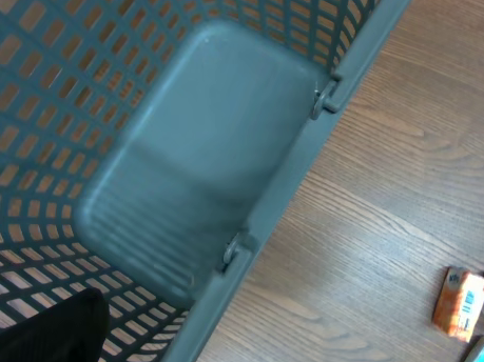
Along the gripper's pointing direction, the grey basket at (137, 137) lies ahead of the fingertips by 0.38 m.
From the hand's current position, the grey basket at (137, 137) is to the left.
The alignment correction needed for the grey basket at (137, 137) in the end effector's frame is 0.21 m left and 0.07 m down.
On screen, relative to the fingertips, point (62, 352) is lower.
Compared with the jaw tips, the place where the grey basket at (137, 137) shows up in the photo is higher.
